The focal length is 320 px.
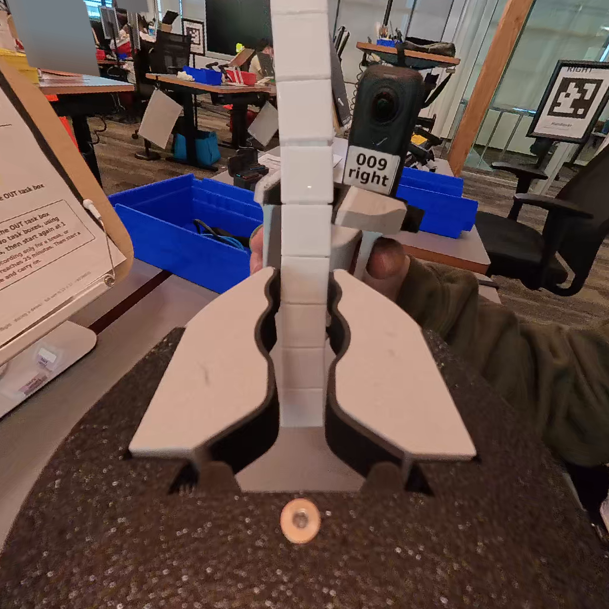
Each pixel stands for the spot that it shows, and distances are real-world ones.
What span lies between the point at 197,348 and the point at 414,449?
0.057 m

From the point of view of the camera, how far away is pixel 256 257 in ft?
0.810

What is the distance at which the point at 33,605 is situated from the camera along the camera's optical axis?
0.042m

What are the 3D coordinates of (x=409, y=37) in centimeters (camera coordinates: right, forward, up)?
(77.8, 238.1, 199.2)

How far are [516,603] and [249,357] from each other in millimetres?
64

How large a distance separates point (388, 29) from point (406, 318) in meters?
4.093

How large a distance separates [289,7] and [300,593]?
146mm

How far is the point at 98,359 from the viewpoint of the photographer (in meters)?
0.390

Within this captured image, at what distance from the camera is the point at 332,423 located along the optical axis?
74mm

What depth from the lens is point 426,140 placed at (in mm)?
1339

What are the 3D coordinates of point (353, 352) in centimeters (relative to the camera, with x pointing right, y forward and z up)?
(1.3, 8.5, -1.3)

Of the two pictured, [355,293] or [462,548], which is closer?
[462,548]

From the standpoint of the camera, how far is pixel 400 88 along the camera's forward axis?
21.4 centimetres

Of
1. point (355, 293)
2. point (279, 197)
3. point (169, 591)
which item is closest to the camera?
point (169, 591)

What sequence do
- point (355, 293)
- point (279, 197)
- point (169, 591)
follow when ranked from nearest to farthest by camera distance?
point (169, 591), point (355, 293), point (279, 197)

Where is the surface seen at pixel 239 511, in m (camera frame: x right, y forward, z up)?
(-0.010, 0.050, -0.032)

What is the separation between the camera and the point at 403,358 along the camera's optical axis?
8.3 centimetres

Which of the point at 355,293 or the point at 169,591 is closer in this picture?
the point at 169,591

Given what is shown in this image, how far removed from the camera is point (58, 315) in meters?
0.292

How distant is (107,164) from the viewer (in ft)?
9.772

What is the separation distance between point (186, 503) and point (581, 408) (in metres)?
0.444

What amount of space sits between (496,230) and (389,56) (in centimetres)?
185.1
